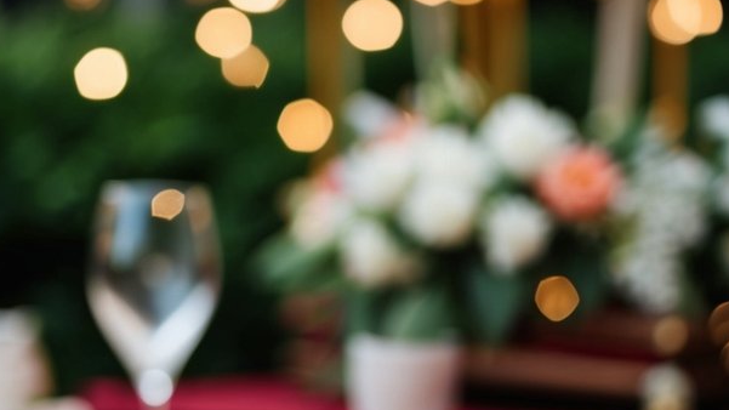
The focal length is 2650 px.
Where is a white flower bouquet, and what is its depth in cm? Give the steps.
Position in the image: (494, 218)
Endpoints: (273, 240), (711, 205)
Size in the image = √((711 − 273)² + (240 − 205)²) = 439 px
Physical size ≈ 32.0 cm
Distance = focal length × physical size ÷ size in the image = 2650 × 32.0 ÷ 439 = 193.2 cm
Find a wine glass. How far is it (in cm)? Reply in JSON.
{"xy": [154, 292], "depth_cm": 160.1}
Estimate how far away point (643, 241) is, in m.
1.896
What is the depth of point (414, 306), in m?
1.938
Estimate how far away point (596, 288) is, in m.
1.925
